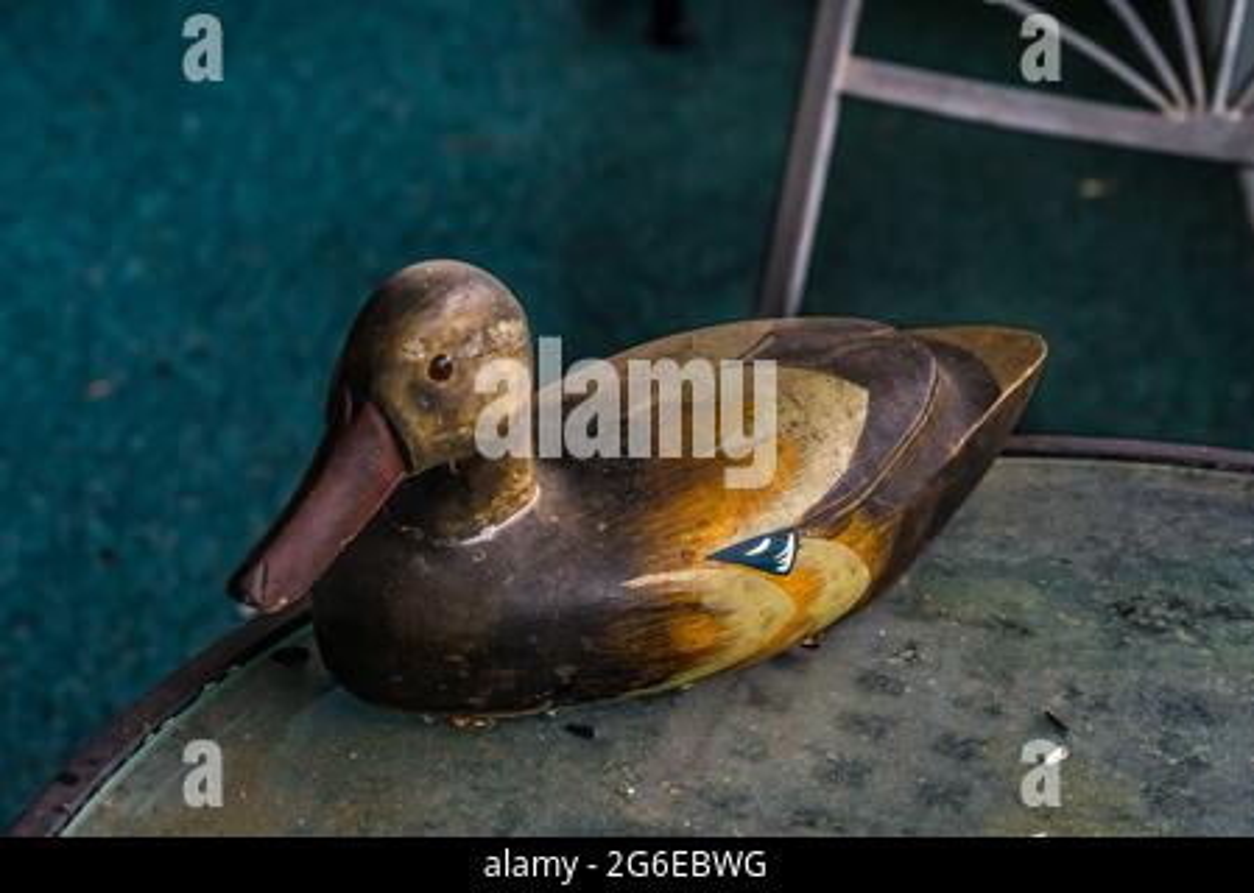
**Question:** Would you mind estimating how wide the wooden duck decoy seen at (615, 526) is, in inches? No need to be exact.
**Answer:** 7 inches

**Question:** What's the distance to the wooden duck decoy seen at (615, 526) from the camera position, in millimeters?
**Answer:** 1262 millimeters

